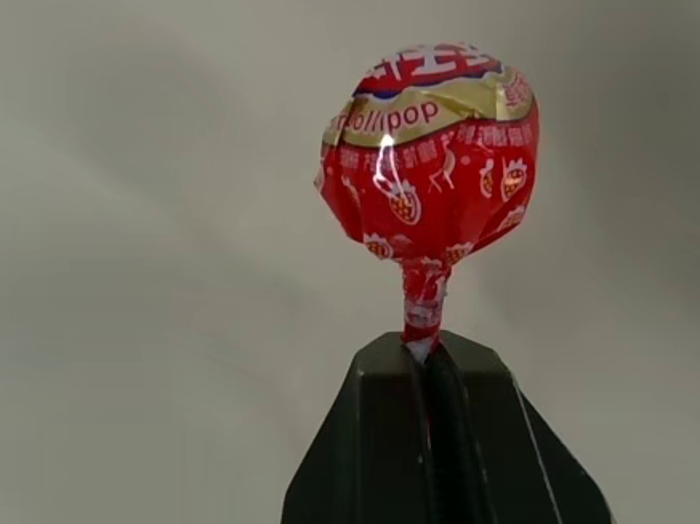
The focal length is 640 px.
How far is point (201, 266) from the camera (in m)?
0.139
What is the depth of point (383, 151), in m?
0.081
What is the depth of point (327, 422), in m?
0.075
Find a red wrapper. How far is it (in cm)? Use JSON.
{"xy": [430, 153], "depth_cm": 7.9}
